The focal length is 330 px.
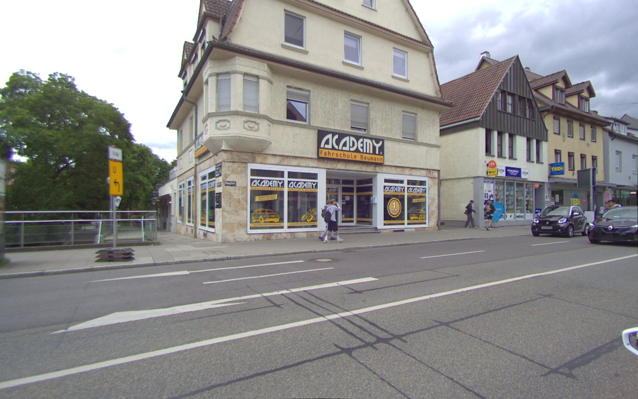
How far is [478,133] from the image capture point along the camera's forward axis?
21231 millimetres

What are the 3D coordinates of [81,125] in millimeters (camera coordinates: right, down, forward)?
(-20769, -6316, 28351)

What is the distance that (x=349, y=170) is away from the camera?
15.9 m

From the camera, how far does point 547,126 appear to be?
26.3 m

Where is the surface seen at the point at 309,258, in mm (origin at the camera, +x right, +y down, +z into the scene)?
(-346, 1517, 9141)

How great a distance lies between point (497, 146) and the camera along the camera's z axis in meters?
23.1

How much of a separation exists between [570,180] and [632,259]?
75.1 ft

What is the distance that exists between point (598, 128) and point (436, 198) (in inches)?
998

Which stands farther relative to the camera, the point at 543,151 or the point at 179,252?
the point at 543,151

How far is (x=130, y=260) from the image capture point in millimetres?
8458

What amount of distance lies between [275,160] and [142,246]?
5.90m

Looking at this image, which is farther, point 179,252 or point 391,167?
point 391,167

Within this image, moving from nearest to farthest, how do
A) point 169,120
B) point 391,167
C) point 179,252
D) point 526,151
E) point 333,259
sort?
point 333,259
point 179,252
point 391,167
point 169,120
point 526,151

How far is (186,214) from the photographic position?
1989cm

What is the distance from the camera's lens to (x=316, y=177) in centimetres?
1491

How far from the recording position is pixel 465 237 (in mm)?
14689

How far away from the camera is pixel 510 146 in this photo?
930 inches

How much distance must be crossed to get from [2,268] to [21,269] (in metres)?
0.49

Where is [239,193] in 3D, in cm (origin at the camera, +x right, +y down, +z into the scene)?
(-328, -32, 1299)

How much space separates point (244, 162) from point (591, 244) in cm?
1288

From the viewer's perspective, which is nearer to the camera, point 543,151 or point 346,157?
point 346,157

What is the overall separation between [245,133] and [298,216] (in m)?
5.58

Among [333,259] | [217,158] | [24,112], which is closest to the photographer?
[333,259]
